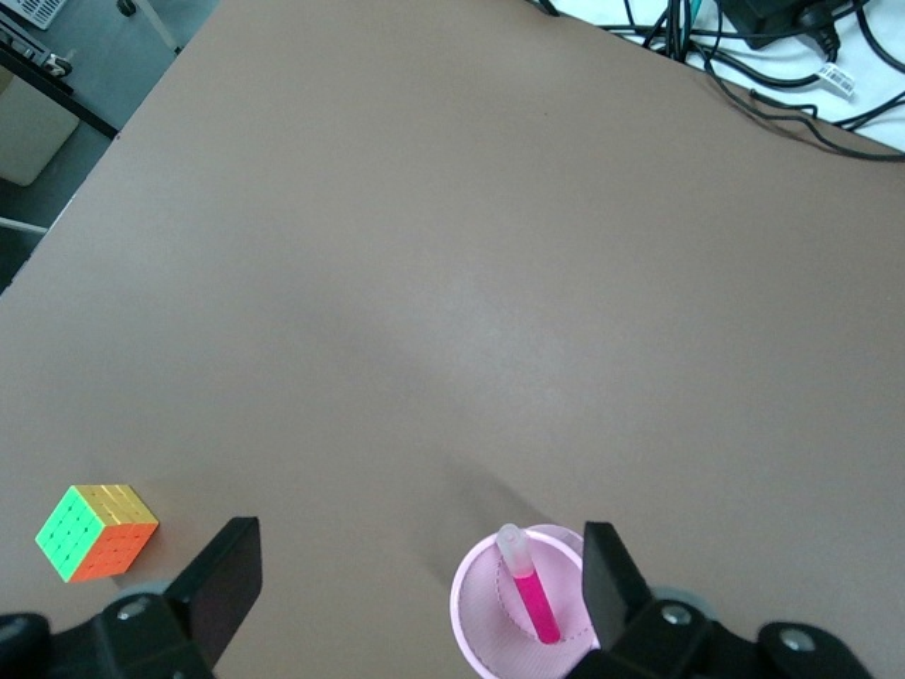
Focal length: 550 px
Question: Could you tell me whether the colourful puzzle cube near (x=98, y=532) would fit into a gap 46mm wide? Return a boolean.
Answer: False

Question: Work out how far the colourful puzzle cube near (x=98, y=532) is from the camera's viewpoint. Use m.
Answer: Roughly 0.470m.

